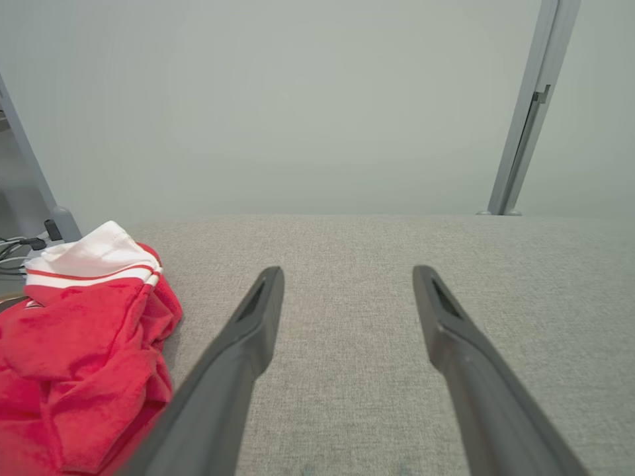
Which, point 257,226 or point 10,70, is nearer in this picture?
point 257,226

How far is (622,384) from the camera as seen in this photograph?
0.177 m

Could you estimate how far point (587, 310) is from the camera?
0.233 m

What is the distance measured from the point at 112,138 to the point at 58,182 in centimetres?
17.9

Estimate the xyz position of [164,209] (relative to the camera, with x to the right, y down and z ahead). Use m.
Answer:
(-0.331, -0.062, 0.750)

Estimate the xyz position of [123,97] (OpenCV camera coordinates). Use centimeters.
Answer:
(-35.3, -25.7, 63.8)

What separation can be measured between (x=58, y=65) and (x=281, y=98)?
1.294 ft

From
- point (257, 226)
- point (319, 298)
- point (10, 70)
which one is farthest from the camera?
point (10, 70)

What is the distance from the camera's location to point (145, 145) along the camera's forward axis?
682 mm

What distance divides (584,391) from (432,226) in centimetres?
23.3

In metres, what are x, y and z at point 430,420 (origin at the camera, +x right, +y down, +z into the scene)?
(0.064, 0.104, 0.173)

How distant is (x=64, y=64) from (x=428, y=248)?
704mm

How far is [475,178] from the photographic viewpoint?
662mm

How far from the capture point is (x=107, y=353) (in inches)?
6.66

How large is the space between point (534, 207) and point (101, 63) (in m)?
0.908

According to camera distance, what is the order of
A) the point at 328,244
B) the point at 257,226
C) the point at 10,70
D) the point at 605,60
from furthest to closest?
1. the point at 10,70
2. the point at 605,60
3. the point at 257,226
4. the point at 328,244

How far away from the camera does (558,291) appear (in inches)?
10.08

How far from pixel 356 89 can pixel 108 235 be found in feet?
1.653

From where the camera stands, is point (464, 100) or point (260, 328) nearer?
point (260, 328)

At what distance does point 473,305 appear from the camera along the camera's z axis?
248 millimetres

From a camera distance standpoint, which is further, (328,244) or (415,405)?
(328,244)

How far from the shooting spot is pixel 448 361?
71 mm

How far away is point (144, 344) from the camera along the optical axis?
192 millimetres
